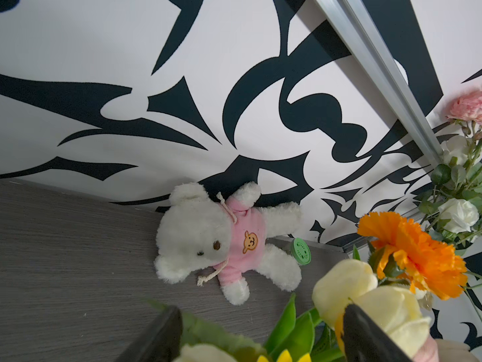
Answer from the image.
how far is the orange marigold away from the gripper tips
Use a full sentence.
Measured from the fingertips, the orange marigold is 11.9 centimetres away.
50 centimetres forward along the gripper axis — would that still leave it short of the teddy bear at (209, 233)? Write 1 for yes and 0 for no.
0
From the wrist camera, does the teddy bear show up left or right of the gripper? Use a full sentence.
The teddy bear is positioned to the gripper's left.
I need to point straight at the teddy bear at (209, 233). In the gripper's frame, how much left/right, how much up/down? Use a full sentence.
To center the teddy bear at (209, 233) on the tool axis, the gripper moves 7.6 centimetres to the left and 12.2 centimetres down.
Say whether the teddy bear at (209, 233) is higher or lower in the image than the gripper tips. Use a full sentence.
In the image, the teddy bear at (209, 233) appears higher than the gripper tips.
